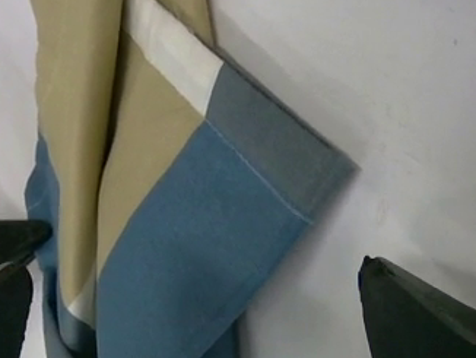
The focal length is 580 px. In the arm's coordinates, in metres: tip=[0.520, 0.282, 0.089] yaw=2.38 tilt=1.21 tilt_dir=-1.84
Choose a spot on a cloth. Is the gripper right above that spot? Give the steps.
Cloth: at (177, 180)
Spot straight below the gripper: (322, 268)
Error right in the image ≈ -0.052 m
Error up in the image ≈ 0.032 m
Image right, in the arm's axes = (cos(yaw), sin(yaw)) = (cos(2.38), sin(2.38)) = (-0.724, 0.690)
Image up, in the arm's axes = (-sin(yaw), cos(yaw)) = (-0.690, -0.724)
Move = error right · image right + error up · image up = -0.052 · (-0.724, 0.690) + 0.032 · (-0.690, -0.724) = (0.016, -0.059) m
New position = tip + move = (0.520, 0.282) + (0.016, -0.059) = (0.536, 0.223) m
Length of the move = √(0.016² + (-0.059)²) = 0.061 m
Lined up (within 0.02 m)? 0.061 ≥ 0.02, so no
